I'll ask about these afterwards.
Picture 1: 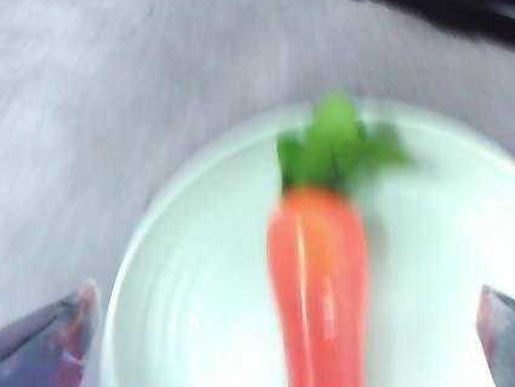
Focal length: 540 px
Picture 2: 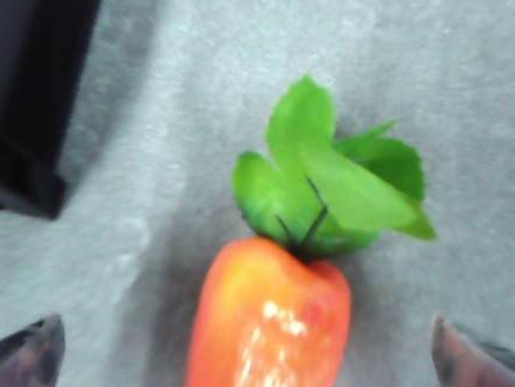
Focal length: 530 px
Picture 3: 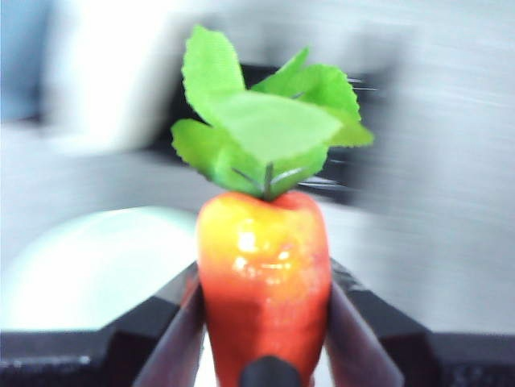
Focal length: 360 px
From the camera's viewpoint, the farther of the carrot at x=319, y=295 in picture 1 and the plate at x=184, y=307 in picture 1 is the plate.
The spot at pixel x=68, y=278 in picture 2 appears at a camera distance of 17.5 cm.
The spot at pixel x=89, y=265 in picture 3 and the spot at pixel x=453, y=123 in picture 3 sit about 32.9 cm from each other.
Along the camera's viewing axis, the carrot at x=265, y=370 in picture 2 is 12.7 cm out.
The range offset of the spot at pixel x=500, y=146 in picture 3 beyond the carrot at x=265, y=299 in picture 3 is 19.5 cm.
